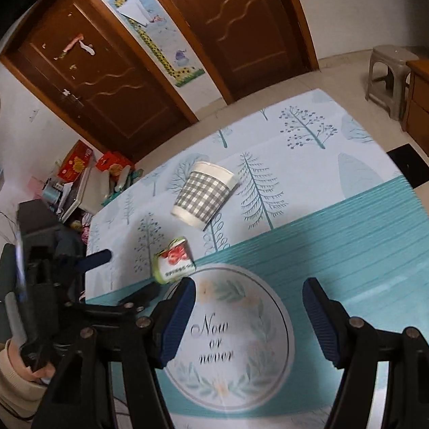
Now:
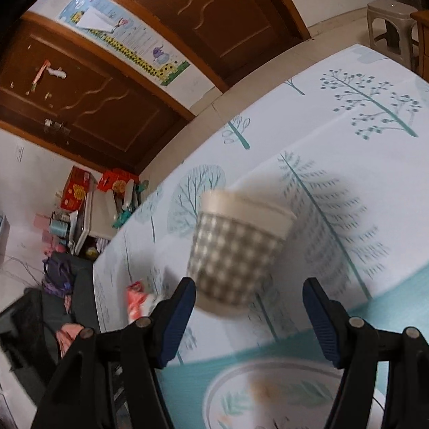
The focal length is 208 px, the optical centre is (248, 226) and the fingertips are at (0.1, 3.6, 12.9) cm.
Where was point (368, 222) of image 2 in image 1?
[278, 190]
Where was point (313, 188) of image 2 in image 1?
[254, 171]
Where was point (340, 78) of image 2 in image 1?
[293, 112]
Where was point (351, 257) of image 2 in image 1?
[265, 206]
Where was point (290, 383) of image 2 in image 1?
[220, 282]
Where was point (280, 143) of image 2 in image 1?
[245, 146]
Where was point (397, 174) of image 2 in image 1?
[303, 168]
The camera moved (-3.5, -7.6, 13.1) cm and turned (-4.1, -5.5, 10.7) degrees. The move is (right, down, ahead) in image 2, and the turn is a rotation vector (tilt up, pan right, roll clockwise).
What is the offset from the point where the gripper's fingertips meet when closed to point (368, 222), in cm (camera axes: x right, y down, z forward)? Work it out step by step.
In image 1: (278, 190)
Lens distortion: too large to triangulate
Depth ≈ 13.9 cm
Right of the camera ≈ 9.0 cm
Down from the camera ≈ -0.3 cm
From the fingertips = (right, down, depth) − fingertips = (9.0, -0.3, 13.9) − (0.1, 3.6, 12.9) = (8.9, -3.9, 1.0) cm
Would closing now pinch that exact spot? no
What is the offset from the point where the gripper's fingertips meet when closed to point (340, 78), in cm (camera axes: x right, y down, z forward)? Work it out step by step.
In image 1: (293, 112)
Lens distortion: too large to triangulate
Depth ≈ 17.5 cm
Right of the camera ≈ 10.5 cm
Down from the camera ≈ -16.8 cm
From the fingertips = (right, down, depth) − fingertips = (10.5, -16.8, 17.5) − (0.1, 3.6, 12.9) = (10.4, -20.4, 4.6) cm
Would closing now pinch that exact spot? no
